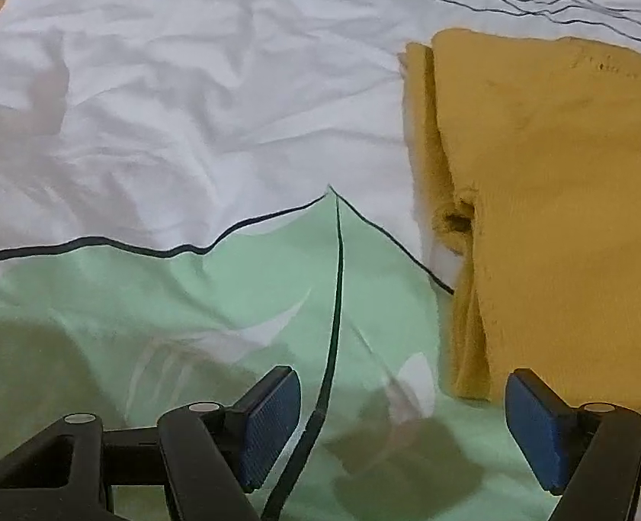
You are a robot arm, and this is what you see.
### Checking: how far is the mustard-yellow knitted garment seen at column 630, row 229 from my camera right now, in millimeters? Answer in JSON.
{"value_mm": 222}

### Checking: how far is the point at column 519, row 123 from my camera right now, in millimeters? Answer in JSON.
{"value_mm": 266}

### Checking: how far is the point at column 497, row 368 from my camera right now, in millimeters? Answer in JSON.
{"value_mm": 188}

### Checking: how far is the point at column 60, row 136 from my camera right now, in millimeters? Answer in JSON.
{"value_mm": 317}

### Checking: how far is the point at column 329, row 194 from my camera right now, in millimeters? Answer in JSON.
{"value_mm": 276}

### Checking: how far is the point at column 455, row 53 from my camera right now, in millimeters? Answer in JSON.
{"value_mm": 308}

